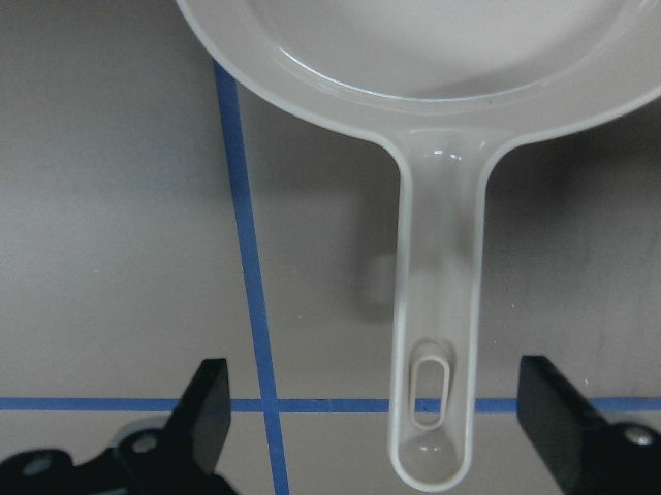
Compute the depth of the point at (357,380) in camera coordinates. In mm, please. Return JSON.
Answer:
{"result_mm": 279}
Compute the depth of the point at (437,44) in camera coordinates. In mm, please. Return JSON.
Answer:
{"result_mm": 216}
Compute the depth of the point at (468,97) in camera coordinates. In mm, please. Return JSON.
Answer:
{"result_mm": 222}
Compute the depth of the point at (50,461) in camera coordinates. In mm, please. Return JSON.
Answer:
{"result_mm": 92}
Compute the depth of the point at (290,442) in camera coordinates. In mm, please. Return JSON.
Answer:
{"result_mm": 297}
